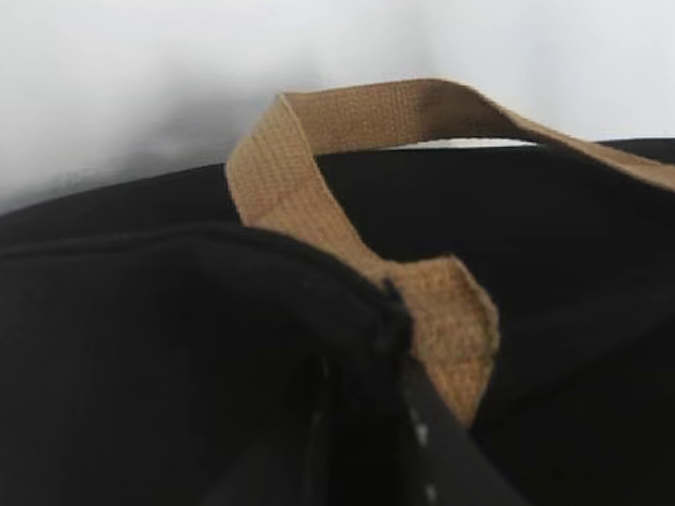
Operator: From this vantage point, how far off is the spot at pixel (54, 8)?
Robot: About 9.6 in
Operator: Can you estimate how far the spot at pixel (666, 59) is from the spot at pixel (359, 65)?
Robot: About 9.2 in
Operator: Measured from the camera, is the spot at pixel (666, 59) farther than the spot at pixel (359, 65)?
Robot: Yep
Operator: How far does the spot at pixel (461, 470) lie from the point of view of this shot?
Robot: About 3.3 in
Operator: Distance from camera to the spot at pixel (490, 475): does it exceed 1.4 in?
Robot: Yep
